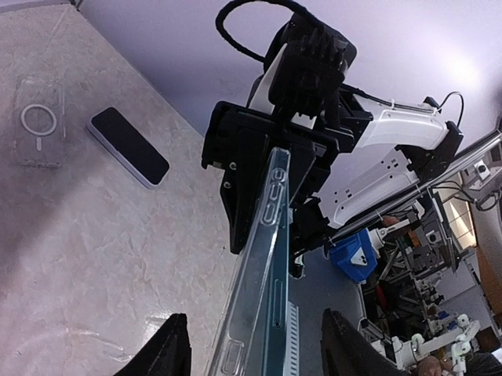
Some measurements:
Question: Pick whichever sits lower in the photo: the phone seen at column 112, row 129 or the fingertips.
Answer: In the photo, the fingertips appear lower than the phone seen at column 112, row 129.

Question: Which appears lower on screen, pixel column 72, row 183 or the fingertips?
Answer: In the picture, the fingertips appear lower than pixel column 72, row 183.

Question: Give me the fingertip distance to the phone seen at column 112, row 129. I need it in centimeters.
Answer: I estimate 38.9 cm.

